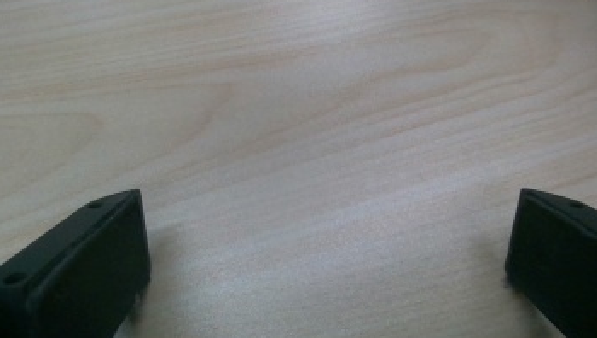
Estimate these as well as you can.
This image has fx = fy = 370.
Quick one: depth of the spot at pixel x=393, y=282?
It's roughly 9.8 centimeters from the lens.
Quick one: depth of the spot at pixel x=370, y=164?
It's roughly 11.5 centimeters from the lens.
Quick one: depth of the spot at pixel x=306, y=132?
It's roughly 12.0 centimeters from the lens.
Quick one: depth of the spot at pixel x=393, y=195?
It's roughly 11.0 centimeters from the lens.
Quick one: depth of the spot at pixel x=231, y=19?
It's roughly 14.3 centimeters from the lens.
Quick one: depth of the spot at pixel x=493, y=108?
It's roughly 12.6 centimeters from the lens.
